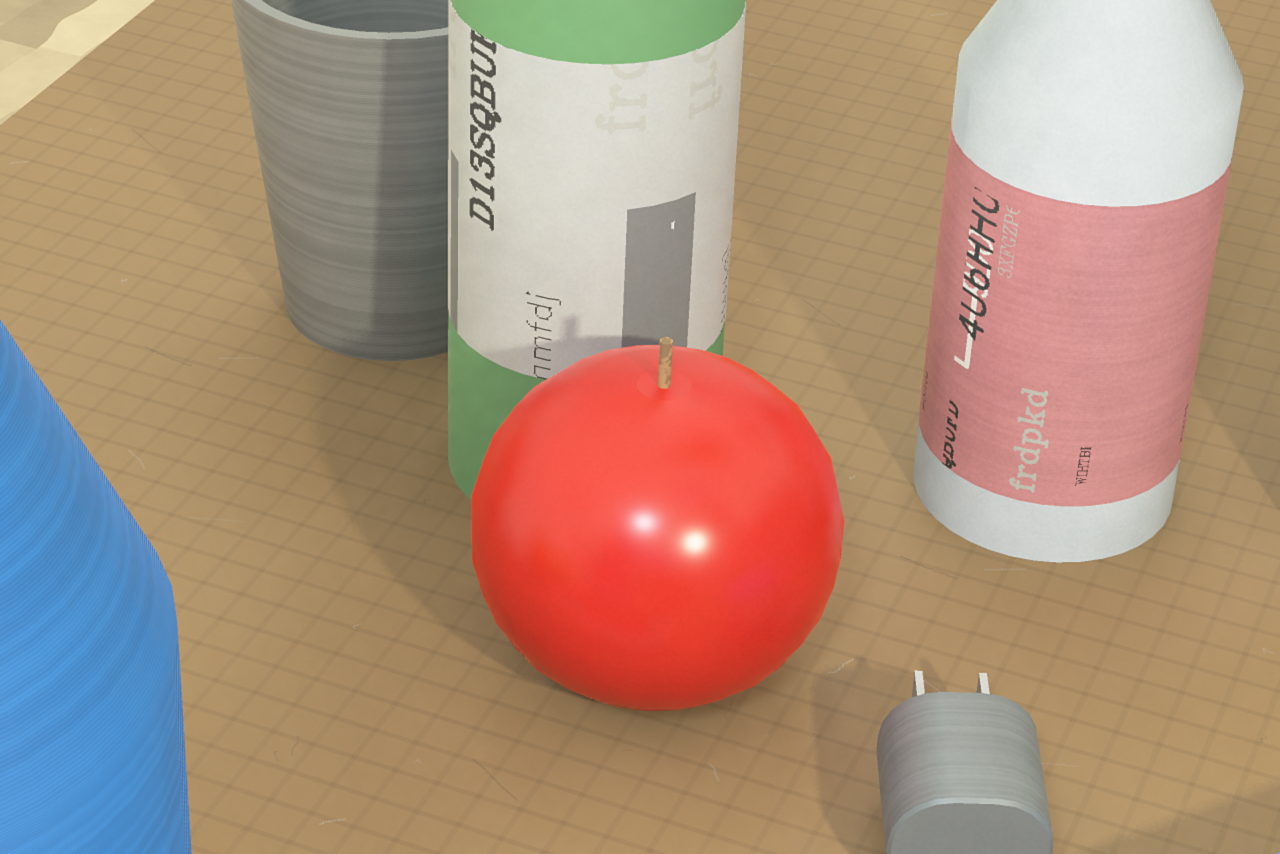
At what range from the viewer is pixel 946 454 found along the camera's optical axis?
657 mm

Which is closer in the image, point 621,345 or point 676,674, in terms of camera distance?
point 676,674

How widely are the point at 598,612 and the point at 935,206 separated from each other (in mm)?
240

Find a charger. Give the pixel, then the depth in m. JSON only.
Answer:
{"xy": [962, 775], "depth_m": 0.559}

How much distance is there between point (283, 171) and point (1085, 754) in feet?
0.73

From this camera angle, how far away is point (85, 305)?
725 millimetres

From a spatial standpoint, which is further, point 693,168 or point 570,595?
point 693,168

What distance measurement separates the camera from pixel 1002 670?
0.63m

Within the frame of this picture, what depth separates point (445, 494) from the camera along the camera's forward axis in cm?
66.9

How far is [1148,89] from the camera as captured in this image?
0.60m

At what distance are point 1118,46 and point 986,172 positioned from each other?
0.126 ft

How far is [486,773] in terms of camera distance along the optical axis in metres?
0.59

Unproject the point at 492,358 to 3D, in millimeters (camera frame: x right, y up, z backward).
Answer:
(-31, 14, -640)

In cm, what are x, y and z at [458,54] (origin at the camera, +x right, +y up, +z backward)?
(-3.6, 7.5, -61.1)

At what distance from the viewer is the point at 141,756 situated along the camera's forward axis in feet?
1.06

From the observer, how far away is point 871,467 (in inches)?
26.90

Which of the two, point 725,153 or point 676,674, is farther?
point 725,153

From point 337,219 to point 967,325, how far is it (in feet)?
0.48
